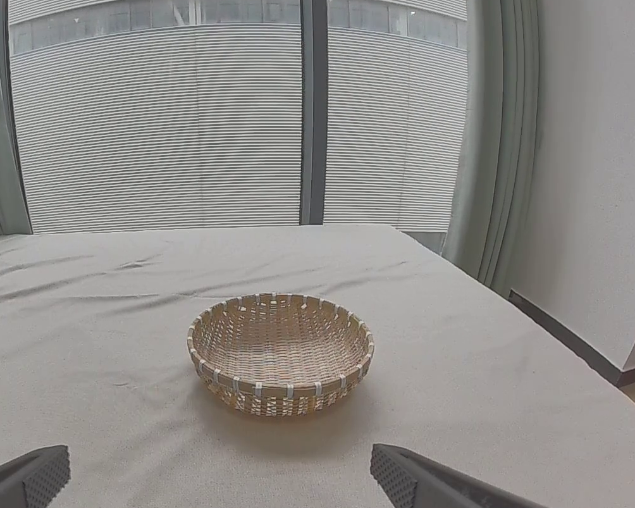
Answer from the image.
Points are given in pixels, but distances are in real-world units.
The spot at column 451, row 348 is how far from the spot at column 399, row 189? Reply in plain English.
The real-world distance between the spot at column 399, row 189 and the spot at column 451, row 348 is approximately 105 centimetres.
The spot at column 190, row 204 is how far from the spot at column 510, row 412? Reply in plain English.
The real-world distance between the spot at column 510, row 412 and the spot at column 190, row 204 is approximately 138 centimetres.
The spot at column 220, row 500 is how far from the spot at column 262, row 224? Reply in plain English.
The real-world distance between the spot at column 262, row 224 and the spot at column 220, row 500 is approximately 133 centimetres.
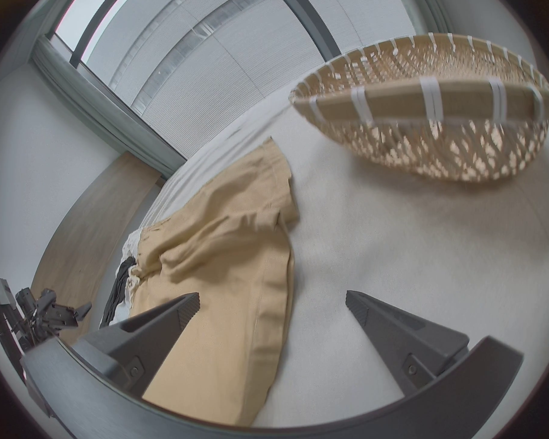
The spot at column 329, row 282 is how far from the spot at column 383, row 298? Reply in plain English.
The real-world distance between the spot at column 383, row 298 and the spot at column 329, row 282 is approximately 4 centimetres.
The spot at column 259, row 127 is how far from the spot at column 311, row 287? Reply in plain English.
The real-world distance between the spot at column 311, row 287 and the spot at column 259, row 127 is approximately 43 centimetres.
The spot at column 206, row 324 is how far from the spot at column 170, row 150? Reply in plain English.
The real-world distance between the spot at column 170, row 150 and the spot at column 206, row 324 is approximately 135 centimetres.
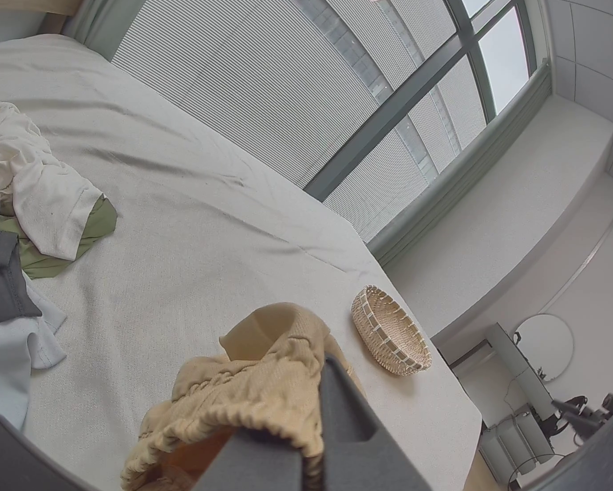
The spot at column 334, row 192 is how far from the spot at column 246, row 145? Reply in plain English.
The real-world distance between the spot at column 246, row 145 and the spot at column 334, row 192 is approximately 63 centimetres.
The spot at column 252, row 259 is how far from the spot at column 142, row 411? Reply in plain English.
The real-world distance between the spot at column 142, row 411 and the spot at column 252, row 259 is approximately 33 centimetres.
The spot at column 465, row 272 is how far from the spot at column 188, row 163? Reply in plain English.
The real-world distance between the spot at column 188, row 163 and the spot at column 465, row 272 is approximately 204 centimetres.
